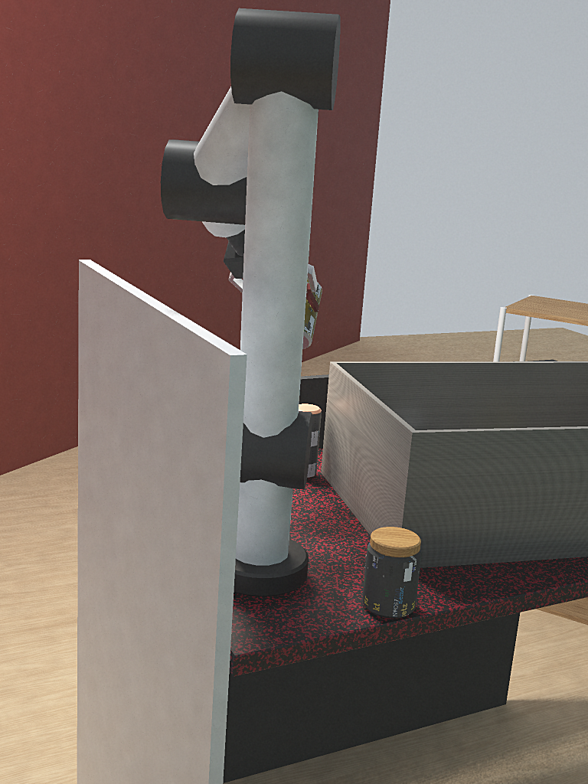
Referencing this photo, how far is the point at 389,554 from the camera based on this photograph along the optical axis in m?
1.230

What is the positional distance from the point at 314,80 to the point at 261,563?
653 millimetres

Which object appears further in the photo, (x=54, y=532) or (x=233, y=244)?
(x=54, y=532)

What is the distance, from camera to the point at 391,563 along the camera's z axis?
1.229 m

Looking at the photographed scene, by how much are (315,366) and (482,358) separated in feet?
4.172

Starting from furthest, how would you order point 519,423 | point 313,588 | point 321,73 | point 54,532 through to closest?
point 54,532 → point 519,423 → point 313,588 → point 321,73

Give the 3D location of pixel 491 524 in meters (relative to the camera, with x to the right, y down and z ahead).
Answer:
(0.305, 0.205, 1.422)

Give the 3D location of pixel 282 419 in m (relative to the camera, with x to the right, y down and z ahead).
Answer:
(-0.015, 0.037, 1.245)

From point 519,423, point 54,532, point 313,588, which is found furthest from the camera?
point 54,532

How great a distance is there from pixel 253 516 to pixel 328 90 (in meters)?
0.575

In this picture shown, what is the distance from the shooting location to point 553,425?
6.120 feet

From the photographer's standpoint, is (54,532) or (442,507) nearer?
(442,507)

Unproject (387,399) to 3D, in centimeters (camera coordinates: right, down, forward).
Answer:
(17.8, 1.4, 175.0)

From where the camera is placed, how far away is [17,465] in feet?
12.606

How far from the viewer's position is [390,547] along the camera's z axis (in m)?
1.227

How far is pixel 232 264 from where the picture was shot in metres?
1.410

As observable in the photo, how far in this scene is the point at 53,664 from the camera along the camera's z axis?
251.3 centimetres

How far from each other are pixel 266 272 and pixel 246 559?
1.362 ft

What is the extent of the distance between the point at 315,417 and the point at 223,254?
10.789 ft

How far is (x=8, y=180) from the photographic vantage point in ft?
11.474

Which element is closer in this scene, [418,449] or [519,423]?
[418,449]

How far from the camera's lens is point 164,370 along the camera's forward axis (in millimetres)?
1214

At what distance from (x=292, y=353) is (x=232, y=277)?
1.017ft
